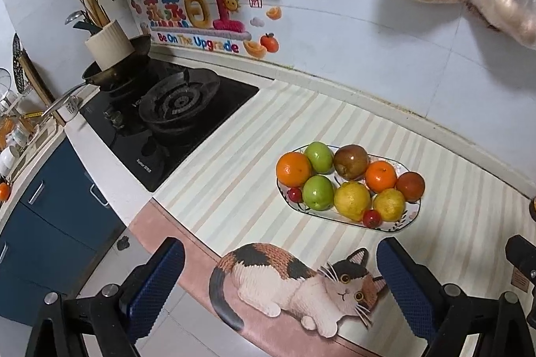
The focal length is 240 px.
**Question:** The orange near (294, 169) less wide than 14 cm?
1) Yes
2) No
**Answer:** 1)

**Question:** Give me the width of the green apple near (318, 153), please.
1) 2.7 cm
2) 4.5 cm
3) 1.6 cm
4) 7.5 cm
**Answer:** 2)

**Question:** Can you tell me whether the black cooktop near (151, 151) or the green apple near (318, 153) is closer to the camera?
1) the green apple
2) the black cooktop
**Answer:** 1)

**Question:** The black cooktop near (151, 151) to the orange near (294, 169), how far?
1) 21.9 cm
2) 37.9 cm
3) 65.7 cm
**Answer:** 2)

